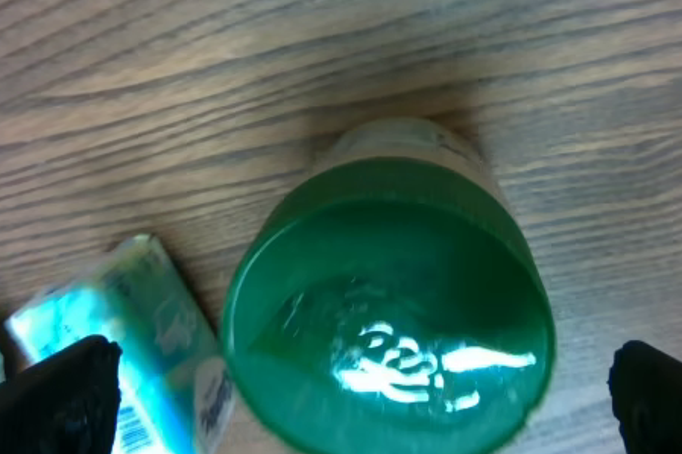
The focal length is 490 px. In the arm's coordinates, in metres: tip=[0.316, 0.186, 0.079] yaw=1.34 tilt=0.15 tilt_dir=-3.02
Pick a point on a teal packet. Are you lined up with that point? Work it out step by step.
Teal packet: at (129, 304)
Spot straight below the gripper: (376, 363)
Offset right in the image ~ -0.080 m
Offset up in the image ~ -0.020 m, after correcting for the viewing angle (in raw pixels, the point is above the landing spot)
Image right, in the arm's axes = (cos(yaw), sin(yaw)) = (cos(1.34), sin(1.34)) = (0.229, 0.973)
Image up, in the arm's axes = (-sin(yaw), cos(yaw)) = (-0.973, 0.229)
Move = offset right * image right + offset up * image up = -0.080 * (0.229, 0.973) + (-0.020) * (-0.973, 0.229) = (0.001, -0.082) m
Target = tip + move = (0.316, 0.186) + (0.001, -0.082) = (0.317, 0.104) m
Length of the move = sqrt(0.001**2 + (-0.082)**2) = 0.082 m
Lined up (within 0.02 m)? 0.082 >= 0.02, so no
